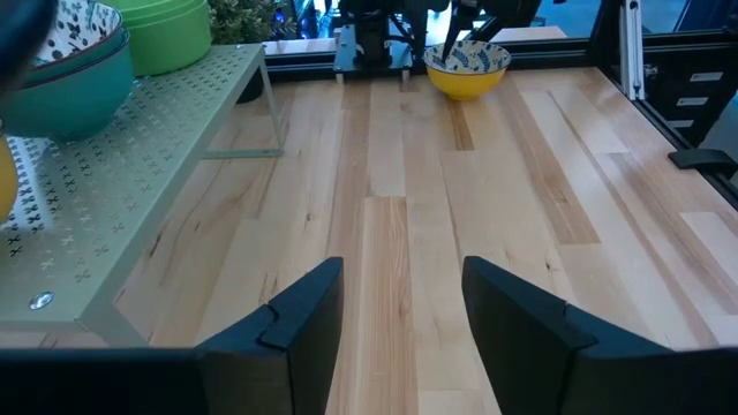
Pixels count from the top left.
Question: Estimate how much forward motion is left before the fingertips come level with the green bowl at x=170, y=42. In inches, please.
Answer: ~10.1 in

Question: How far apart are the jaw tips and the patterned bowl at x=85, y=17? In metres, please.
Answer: ~0.313 m

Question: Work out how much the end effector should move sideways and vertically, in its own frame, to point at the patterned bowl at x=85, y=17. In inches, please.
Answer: Left 8.6 in, then up 3.8 in

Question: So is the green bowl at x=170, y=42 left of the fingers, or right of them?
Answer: Left

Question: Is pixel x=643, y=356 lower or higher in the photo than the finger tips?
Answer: Lower

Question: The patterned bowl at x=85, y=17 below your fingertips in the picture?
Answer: No

